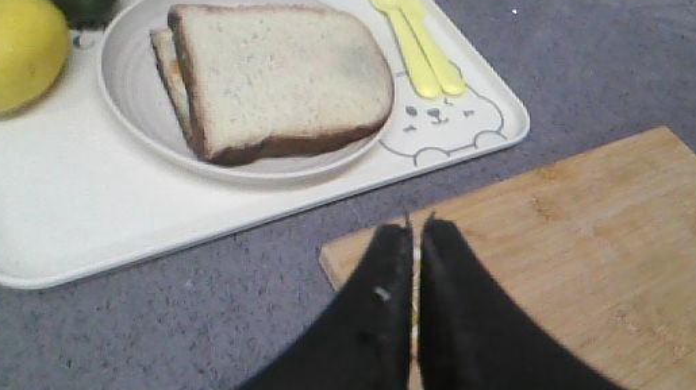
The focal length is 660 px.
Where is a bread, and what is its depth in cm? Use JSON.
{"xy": [280, 80], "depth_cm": 42.2}
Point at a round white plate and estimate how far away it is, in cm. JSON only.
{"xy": [133, 88], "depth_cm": 44.3}
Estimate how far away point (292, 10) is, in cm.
45.5
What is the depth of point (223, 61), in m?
0.411
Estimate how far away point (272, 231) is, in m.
0.399
